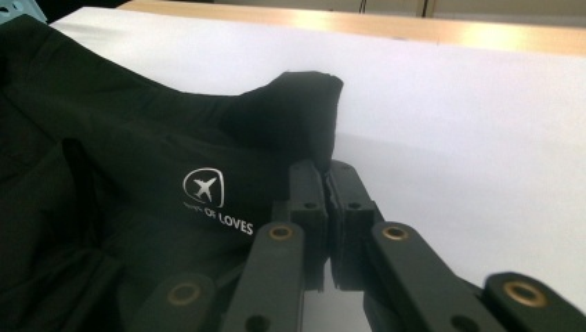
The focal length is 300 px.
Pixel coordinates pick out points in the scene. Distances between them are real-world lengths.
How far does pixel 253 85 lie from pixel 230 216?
0.557 feet

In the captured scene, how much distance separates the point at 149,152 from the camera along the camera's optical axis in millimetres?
176

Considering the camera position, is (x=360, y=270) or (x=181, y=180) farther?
(x=181, y=180)

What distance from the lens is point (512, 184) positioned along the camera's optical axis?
17.5cm

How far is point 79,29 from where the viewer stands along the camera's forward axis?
17.72 inches

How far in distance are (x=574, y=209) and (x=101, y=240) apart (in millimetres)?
258

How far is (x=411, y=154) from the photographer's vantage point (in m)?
0.20

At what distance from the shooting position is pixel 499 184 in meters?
0.18

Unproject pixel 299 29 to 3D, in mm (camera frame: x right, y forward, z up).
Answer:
(8, 351, 159)

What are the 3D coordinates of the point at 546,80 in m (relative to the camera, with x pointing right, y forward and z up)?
(0.198, 0.232, 0.066)

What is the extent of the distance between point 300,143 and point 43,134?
0.623ft

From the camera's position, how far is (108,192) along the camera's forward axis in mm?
185

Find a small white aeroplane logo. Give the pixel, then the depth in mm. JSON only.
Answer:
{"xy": [203, 187], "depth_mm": 158}

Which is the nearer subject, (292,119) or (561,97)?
(292,119)

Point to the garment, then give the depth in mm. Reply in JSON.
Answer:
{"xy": [138, 139], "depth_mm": 182}

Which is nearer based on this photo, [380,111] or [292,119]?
[292,119]

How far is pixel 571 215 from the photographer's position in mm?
158

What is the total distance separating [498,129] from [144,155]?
0.759ft

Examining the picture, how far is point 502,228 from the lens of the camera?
15.8 centimetres
